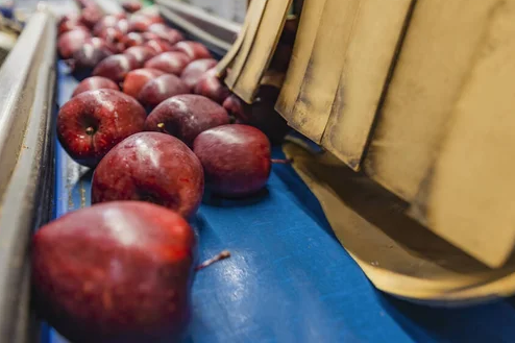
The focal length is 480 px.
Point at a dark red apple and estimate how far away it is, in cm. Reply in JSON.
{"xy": [150, 173], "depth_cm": 35.8}
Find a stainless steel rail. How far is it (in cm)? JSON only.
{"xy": [199, 24], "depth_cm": 90.9}
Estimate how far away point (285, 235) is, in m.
0.397
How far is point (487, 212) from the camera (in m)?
0.279
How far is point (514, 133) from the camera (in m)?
0.272
